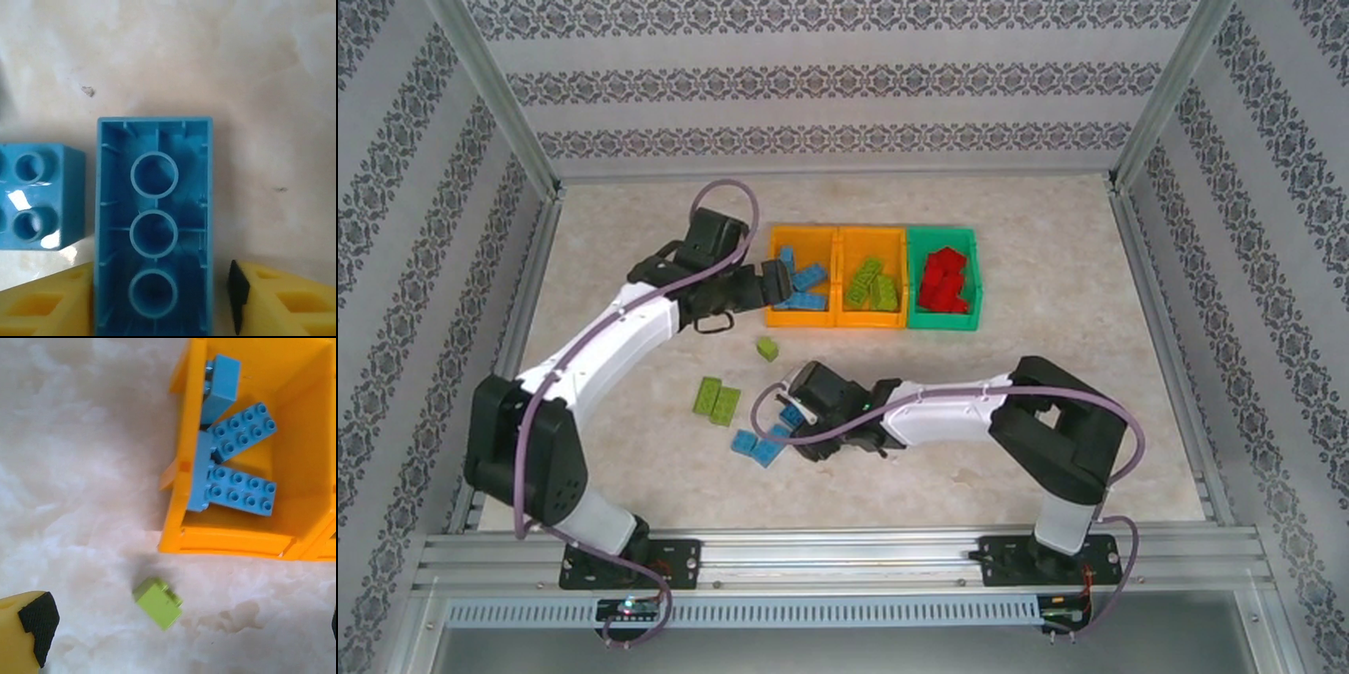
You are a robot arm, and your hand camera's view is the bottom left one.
[request] Looking at this picture, how long is the small green lego at (157, 602)? Round it.
[reply] Somewhere around 4 centimetres.
[request] Estimate depth: the small green lego at (157, 602). Round it.
[reply] 21 centimetres.
